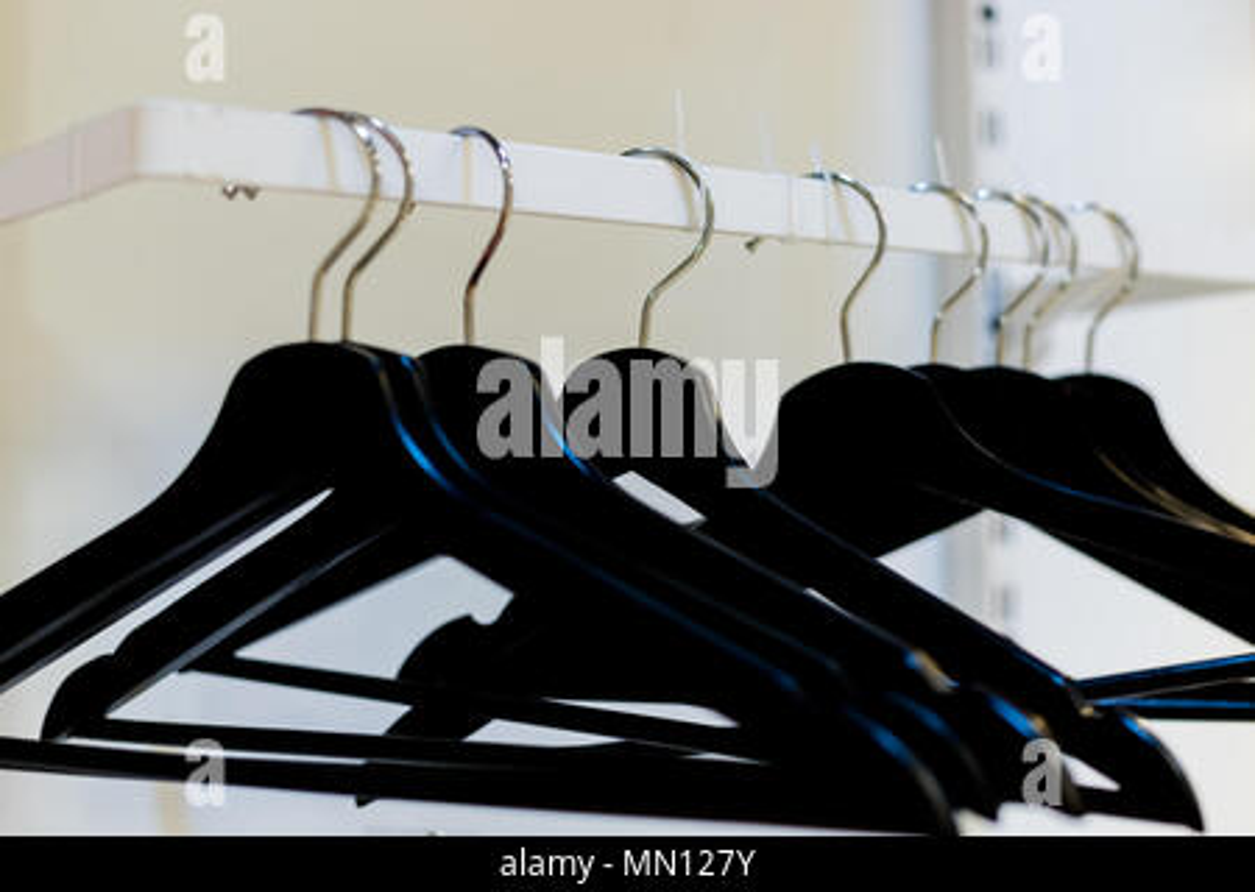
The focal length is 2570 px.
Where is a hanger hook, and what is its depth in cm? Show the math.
Pixel: (361, 218)
Endpoints: (316, 338), (361, 121)
Size in pixels = sqrt((361 - 316)^2 + (338 - 121)^2) = 222 px
Real size ≈ 8.9 cm
Distance = focal length * real size / size in pixels = 2570 * 8.9 / 222 = 103.0 cm
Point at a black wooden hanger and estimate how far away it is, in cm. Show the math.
Pixel: (455, 531)
Endpoints: (71, 681), (924, 773)
Size in pixels = sqrt((924 - 71)^2 + (773 - 681)^2) = 858 px
Real size ≈ 32.5 cm
Distance = focal length * real size / size in pixels = 2570 * 32.5 / 858 = 97.3 cm
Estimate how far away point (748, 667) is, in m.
0.843
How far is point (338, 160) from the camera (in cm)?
98.5
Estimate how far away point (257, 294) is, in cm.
131.2
